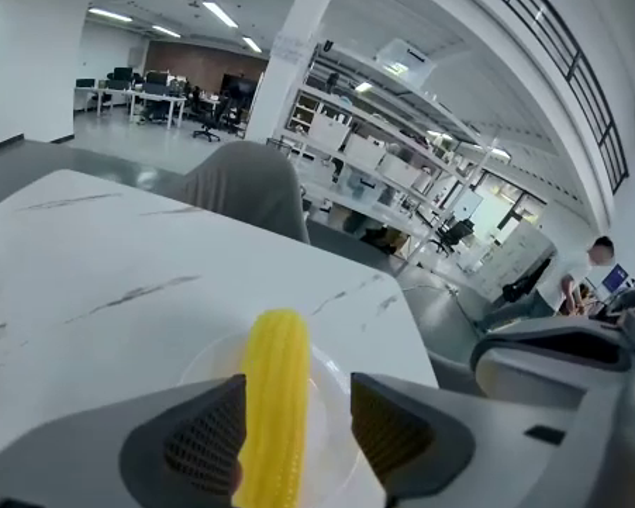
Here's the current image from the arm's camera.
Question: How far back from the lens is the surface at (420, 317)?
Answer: ~187 cm

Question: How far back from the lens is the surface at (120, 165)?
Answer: ~185 cm

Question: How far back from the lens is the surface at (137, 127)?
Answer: ~316 cm

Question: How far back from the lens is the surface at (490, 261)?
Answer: ~409 cm

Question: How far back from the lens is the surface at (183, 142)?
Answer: ~329 cm

